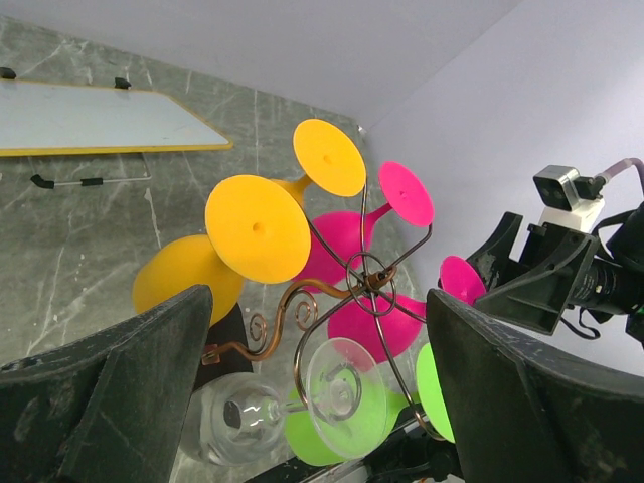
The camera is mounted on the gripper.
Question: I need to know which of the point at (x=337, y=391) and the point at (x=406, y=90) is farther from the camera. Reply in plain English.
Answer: The farther one is the point at (x=406, y=90).

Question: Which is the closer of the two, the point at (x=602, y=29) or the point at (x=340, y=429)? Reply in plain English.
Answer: It looks like the point at (x=340, y=429) is nearer.

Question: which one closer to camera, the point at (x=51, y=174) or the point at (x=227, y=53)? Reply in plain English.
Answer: Closer: the point at (x=51, y=174)

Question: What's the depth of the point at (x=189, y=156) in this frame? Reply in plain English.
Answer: Roughly 67.0 centimetres.

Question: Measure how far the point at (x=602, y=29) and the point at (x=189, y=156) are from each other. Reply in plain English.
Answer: It comes to 77.7 centimetres.

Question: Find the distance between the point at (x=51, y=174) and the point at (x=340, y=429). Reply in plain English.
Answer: About 50.4 centimetres.

